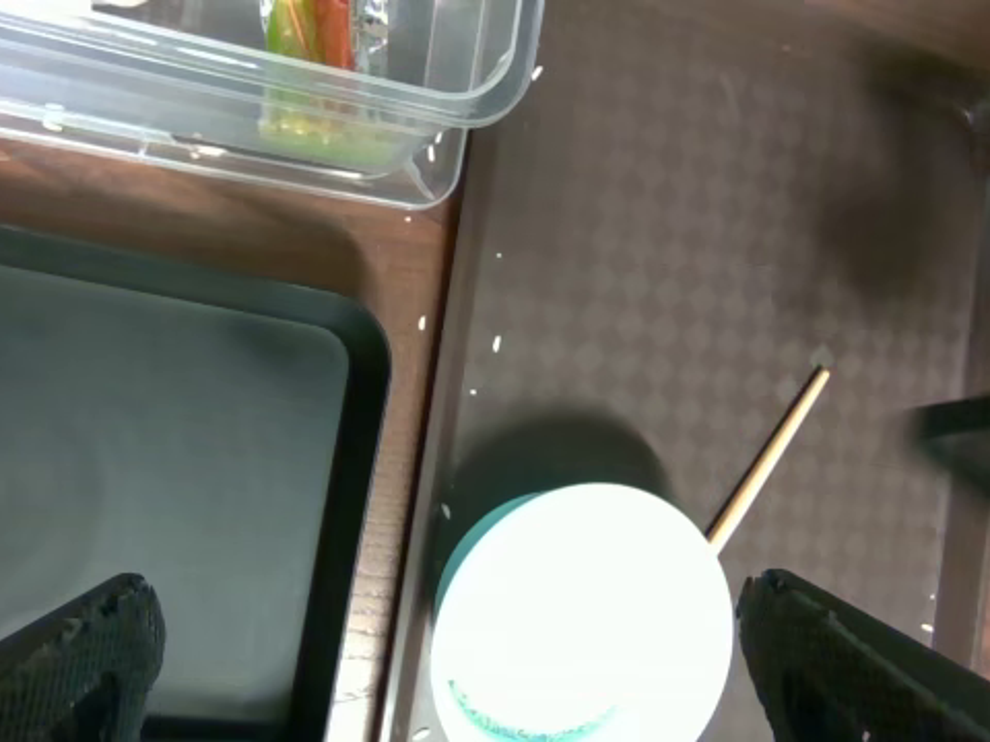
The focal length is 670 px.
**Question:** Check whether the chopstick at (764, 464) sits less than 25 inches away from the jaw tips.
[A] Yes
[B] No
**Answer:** A

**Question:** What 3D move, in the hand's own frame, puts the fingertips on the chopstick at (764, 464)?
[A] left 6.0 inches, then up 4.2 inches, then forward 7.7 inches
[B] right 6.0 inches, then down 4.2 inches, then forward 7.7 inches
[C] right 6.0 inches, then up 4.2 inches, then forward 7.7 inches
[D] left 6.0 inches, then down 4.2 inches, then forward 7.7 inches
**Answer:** B

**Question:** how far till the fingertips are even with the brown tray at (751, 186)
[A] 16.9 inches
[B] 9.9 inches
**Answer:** B

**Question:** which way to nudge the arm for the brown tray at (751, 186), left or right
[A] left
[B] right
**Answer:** B

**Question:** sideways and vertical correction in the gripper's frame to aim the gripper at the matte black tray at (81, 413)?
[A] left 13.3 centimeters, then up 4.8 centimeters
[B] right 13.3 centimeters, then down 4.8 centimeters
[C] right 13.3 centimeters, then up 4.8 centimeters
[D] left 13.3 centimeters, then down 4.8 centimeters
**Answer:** D

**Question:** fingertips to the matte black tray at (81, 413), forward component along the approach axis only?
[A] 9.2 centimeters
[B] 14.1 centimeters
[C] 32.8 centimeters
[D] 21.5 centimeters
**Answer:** B

